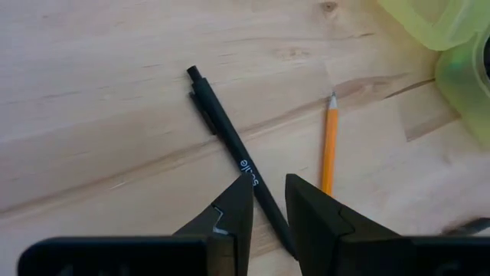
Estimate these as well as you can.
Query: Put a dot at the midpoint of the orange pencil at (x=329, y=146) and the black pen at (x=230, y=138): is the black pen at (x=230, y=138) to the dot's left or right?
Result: Left
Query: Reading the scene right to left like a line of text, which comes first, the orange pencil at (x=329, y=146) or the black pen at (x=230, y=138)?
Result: The orange pencil
